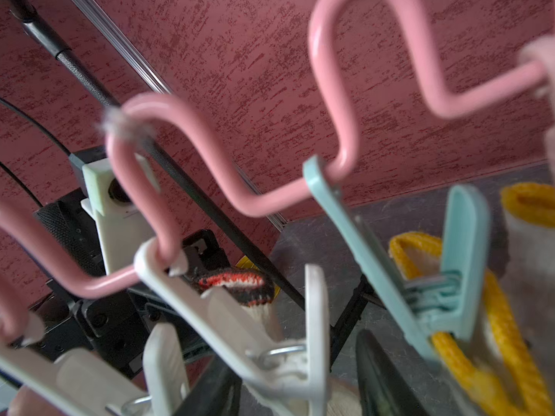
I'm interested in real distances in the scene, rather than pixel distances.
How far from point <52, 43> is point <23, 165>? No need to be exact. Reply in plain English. The real-world distance between point <23, 165> and point <52, 43> is approximately 49 centimetres.
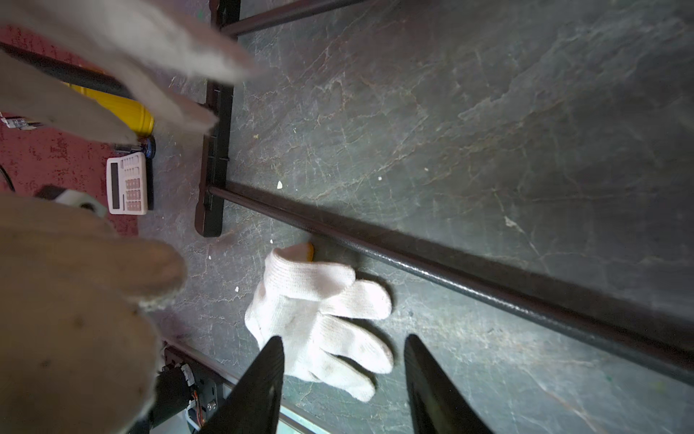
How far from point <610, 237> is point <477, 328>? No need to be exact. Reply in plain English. The real-world distance between point <477, 328> and point <610, 237> is approximately 9 centimetres.
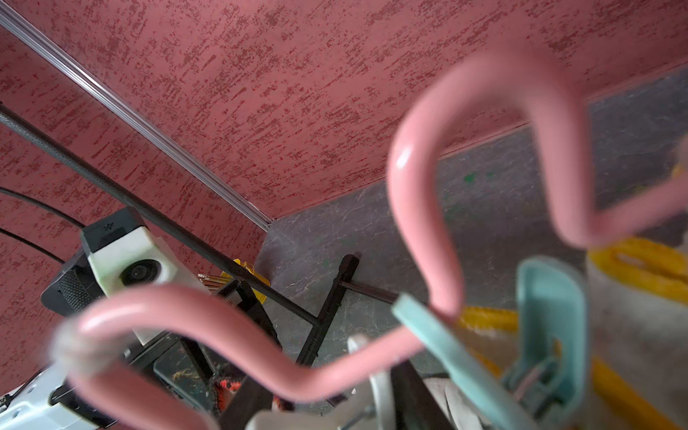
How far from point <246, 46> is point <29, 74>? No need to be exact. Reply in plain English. The real-world distance between point <29, 74> and point <246, 46> is approximately 57 centimetres.
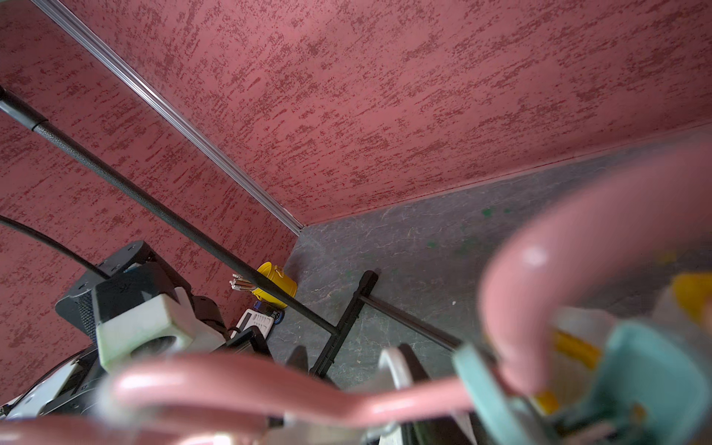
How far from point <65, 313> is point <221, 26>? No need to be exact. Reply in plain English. The real-world distance between point <221, 26> and point <65, 313> is approximately 58 centimetres.
